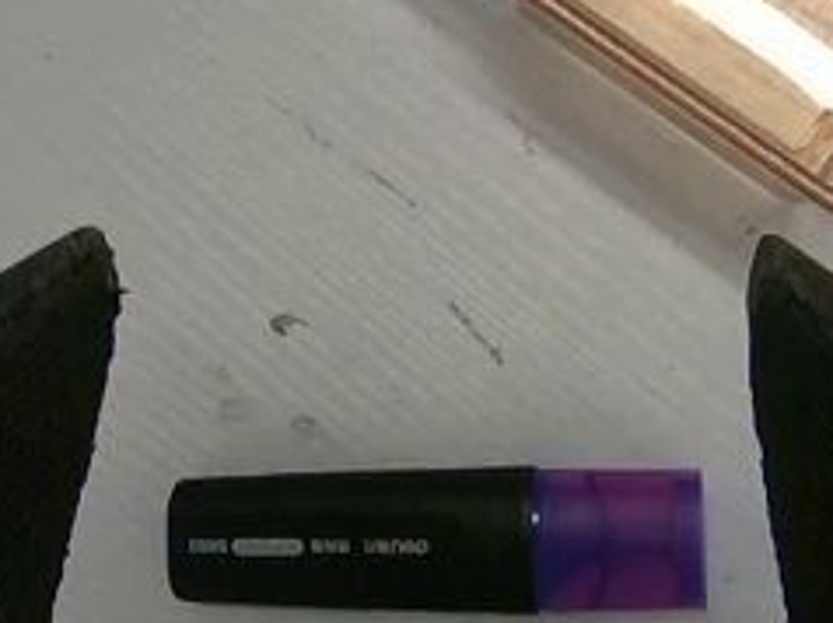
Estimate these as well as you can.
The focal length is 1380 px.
What is the true length of the purple-ended highlighter, not its size in pixels? (in centimeters) The physical length of the purple-ended highlighter comes to roughly 10.3 cm.
The purple-ended highlighter width? (in centimeters) Measured across, the purple-ended highlighter comes to 2.6 cm.
Give the depth of the purple-ended highlighter relative to the camera. (in centimeters) The z-distance from the camera to the purple-ended highlighter is 25.6 cm.
